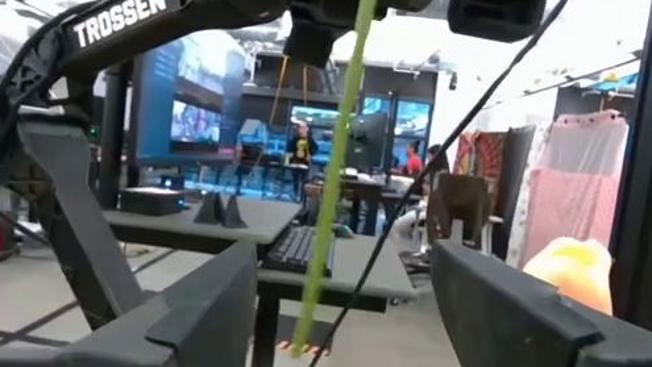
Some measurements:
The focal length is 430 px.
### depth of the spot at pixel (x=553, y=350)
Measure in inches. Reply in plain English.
From where the picture was taken, the spot at pixel (x=553, y=350) is about 2.5 inches away.

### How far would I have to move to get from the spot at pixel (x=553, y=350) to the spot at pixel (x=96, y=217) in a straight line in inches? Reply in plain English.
distance from the spot at pixel (x=553, y=350) to the spot at pixel (x=96, y=217) is roughly 15.9 inches

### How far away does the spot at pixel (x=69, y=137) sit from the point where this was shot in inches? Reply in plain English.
The distance from the camera to the spot at pixel (x=69, y=137) is 15.4 inches.

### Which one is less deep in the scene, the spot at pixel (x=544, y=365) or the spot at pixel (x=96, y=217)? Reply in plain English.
In the comparison between the spot at pixel (x=544, y=365) and the spot at pixel (x=96, y=217), the closer to the camera is the spot at pixel (x=544, y=365).

